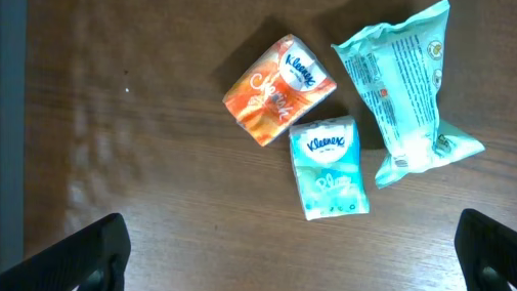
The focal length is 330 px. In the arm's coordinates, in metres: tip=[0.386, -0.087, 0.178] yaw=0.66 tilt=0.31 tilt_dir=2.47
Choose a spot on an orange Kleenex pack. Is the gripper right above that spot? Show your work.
Orange Kleenex pack: at (286, 82)
Where the gripper would land: (309, 123)
Offset right in the picture: about -0.019 m
Offset up in the picture: about 0.031 m
Picture right, in the arm's axes = (cos(yaw), sin(yaw)) = (cos(0.66), sin(0.66)) = (0.790, 0.613)
Picture up, in the arm's axes = (-sin(yaw), cos(yaw)) = (-0.613, 0.790)
Move = offset right * picture right + offset up * picture up = -0.019 * (0.790, 0.613) + 0.031 * (-0.613, 0.790) = (-0.034, 0.013) m
Goal = tip + move = (0.386, -0.087) + (-0.034, 0.013) = (0.352, -0.074) m
Length of the move = sqrt((-0.034)^2 + 0.013^2) = 0.036 m
Lined up (within 0.02 m)? 0.036 >= 0.02, so no
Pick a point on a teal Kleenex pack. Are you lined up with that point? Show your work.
Teal Kleenex pack: at (325, 140)
Where the gripper would land: (309, 123)
Offset right in the picture: about 0.012 m
Offset up in the picture: about -0.012 m
Picture right, in the arm's axes = (cos(yaw), sin(yaw)) = (cos(0.66), sin(0.66)) = (0.790, 0.613)
Picture up, in the arm's axes = (-sin(yaw), cos(yaw)) = (-0.613, 0.790)
Move = offset right * picture right + offset up * picture up = 0.012 * (0.790, 0.613) + (-0.012) * (-0.613, 0.790) = (0.017, -0.002) m
Goal = tip + move = (0.386, -0.087) + (0.017, -0.002) = (0.403, -0.089) m
Length of the move = sqrt(0.017^2 + (-0.002)^2) = 0.017 m
Lined up (within 0.02 m)? 0.017 < 0.02, so yes
